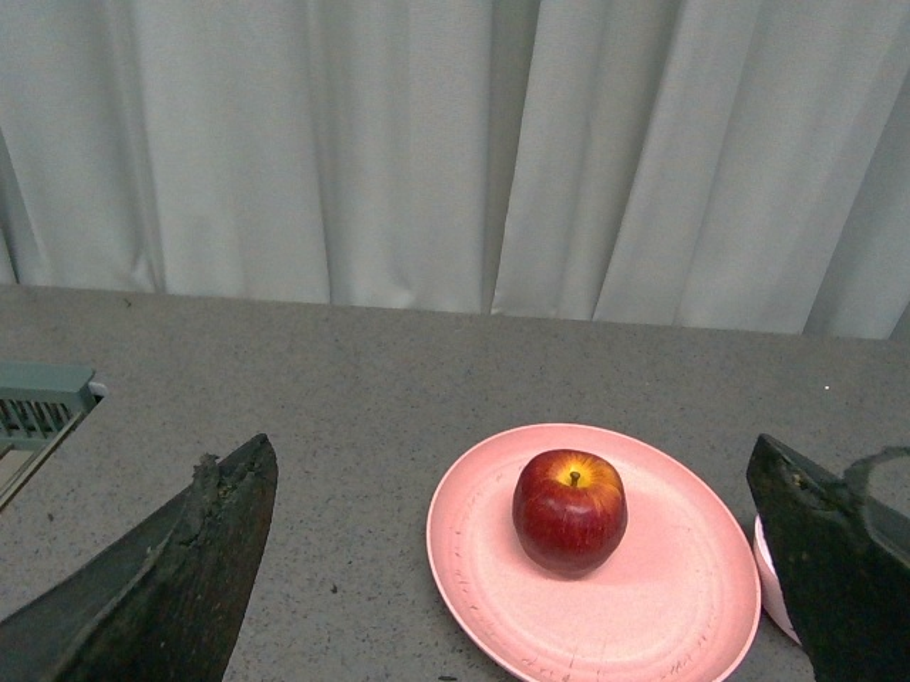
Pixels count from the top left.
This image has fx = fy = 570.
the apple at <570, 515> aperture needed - 0.07 metres
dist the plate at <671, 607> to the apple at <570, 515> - 0.10 metres
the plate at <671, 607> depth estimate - 0.38 metres
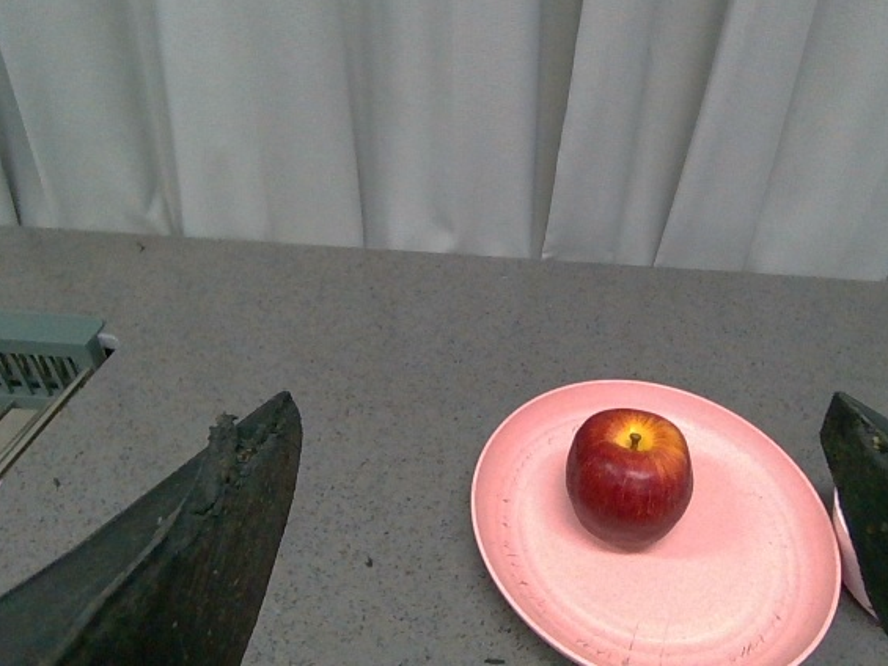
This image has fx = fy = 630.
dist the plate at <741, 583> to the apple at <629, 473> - 0.11 metres
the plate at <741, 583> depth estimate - 0.38 metres
